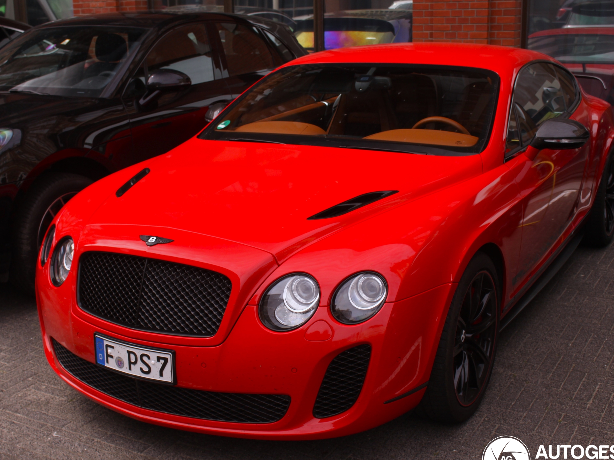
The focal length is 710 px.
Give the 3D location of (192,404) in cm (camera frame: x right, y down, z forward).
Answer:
(-43, 66, 264)

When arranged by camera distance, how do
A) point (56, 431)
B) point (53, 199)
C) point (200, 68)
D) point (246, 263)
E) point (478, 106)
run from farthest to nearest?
point (200, 68) > point (53, 199) > point (478, 106) > point (56, 431) > point (246, 263)

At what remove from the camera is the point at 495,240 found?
3.10m

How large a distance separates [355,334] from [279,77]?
2359 mm

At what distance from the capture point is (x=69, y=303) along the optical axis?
284 cm

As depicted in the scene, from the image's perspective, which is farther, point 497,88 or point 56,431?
point 497,88

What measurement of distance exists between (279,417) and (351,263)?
24.4 inches

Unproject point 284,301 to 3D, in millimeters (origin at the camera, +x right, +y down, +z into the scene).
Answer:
(-81, 254, 2498)

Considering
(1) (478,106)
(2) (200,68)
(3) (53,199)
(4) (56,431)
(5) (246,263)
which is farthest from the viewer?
(2) (200,68)

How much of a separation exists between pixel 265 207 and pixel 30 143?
2080mm

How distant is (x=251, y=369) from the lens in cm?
249

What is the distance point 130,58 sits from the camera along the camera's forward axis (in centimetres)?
504

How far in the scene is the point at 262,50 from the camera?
6242 millimetres

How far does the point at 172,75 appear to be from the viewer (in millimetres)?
4912

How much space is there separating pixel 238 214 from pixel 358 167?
0.73 meters

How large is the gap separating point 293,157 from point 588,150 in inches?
87.7

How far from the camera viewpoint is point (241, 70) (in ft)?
19.5

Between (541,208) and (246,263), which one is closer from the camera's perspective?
(246,263)

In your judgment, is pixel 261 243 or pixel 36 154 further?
pixel 36 154

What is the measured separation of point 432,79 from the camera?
3.83m

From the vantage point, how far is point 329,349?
2.44 m

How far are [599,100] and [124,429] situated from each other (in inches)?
171

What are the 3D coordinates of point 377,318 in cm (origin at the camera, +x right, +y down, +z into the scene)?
(24, 31, 246)
